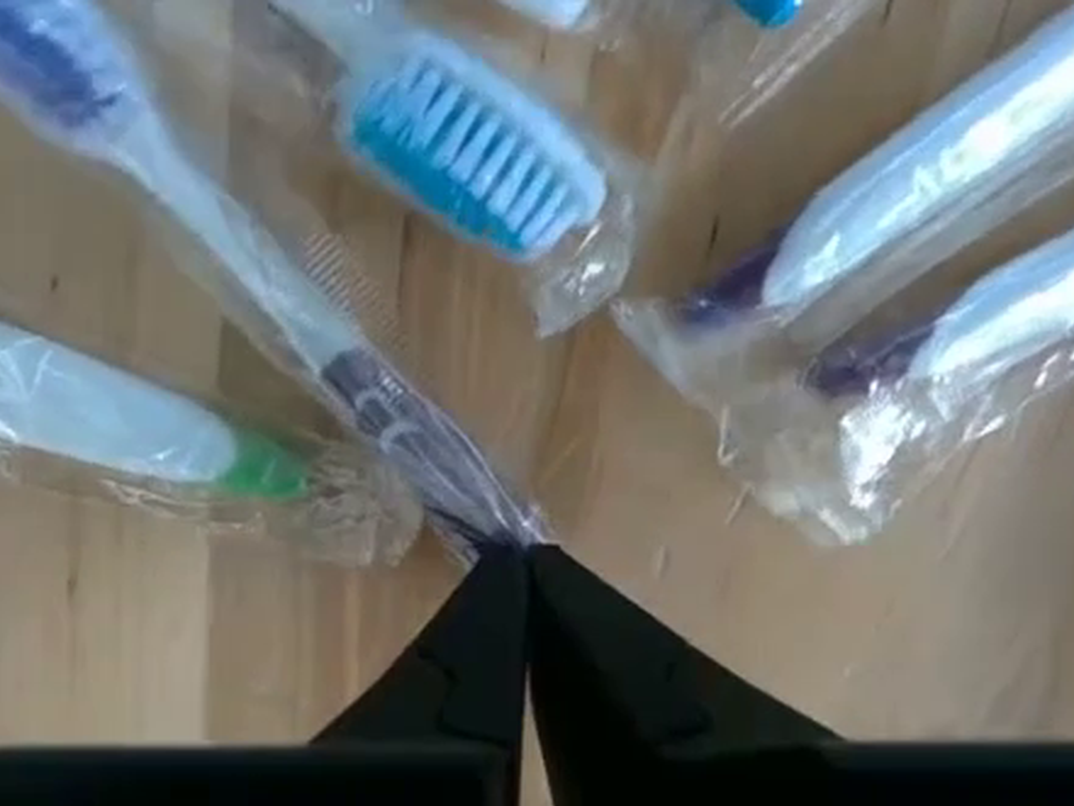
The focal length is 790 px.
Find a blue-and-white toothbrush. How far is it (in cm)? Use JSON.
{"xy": [461, 142], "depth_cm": 8.2}
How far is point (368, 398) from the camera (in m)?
0.099
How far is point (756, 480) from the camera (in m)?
0.109
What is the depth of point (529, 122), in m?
0.084
